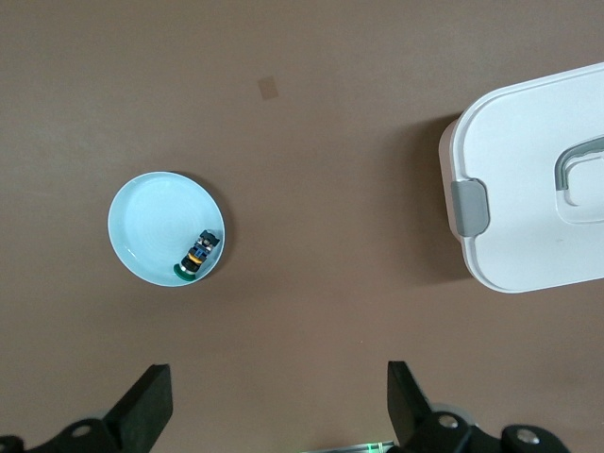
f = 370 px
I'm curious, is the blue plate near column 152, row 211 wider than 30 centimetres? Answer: no
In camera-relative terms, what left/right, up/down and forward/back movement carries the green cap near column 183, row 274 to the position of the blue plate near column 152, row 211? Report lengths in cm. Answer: 5.3 centimetres left / 9.8 centimetres up / 0.8 centimetres forward
